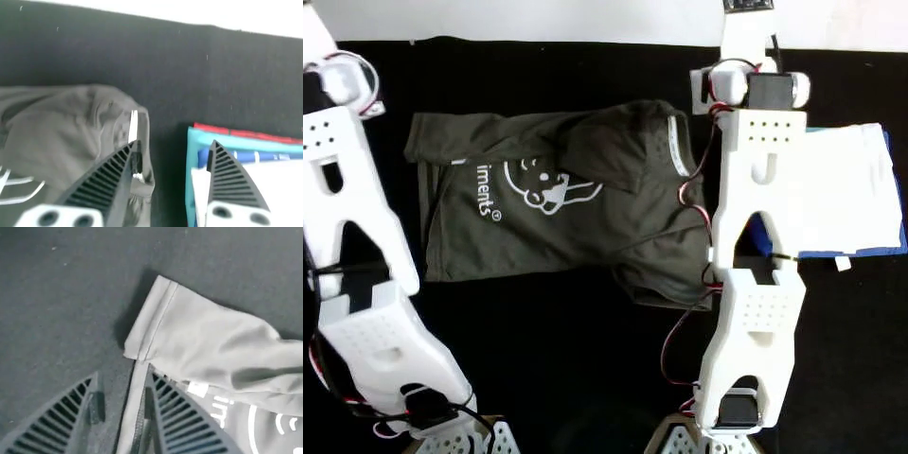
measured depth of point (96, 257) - 0.308 m
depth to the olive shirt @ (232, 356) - 0.284 m
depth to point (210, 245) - 0.305 m
